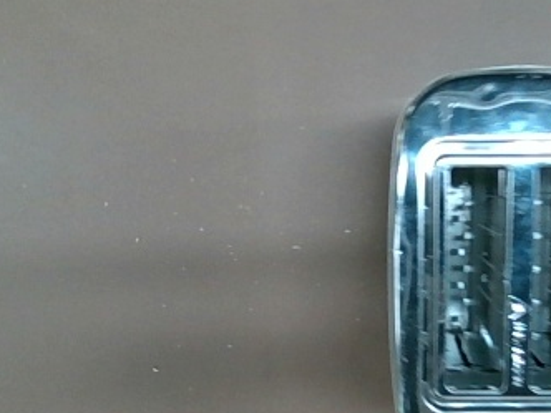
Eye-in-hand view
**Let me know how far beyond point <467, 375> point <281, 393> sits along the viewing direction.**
19.8 centimeters

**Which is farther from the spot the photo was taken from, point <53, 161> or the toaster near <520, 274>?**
point <53, 161>

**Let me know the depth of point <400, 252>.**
38.1 centimeters

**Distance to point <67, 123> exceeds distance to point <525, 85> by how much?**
24.7 centimeters

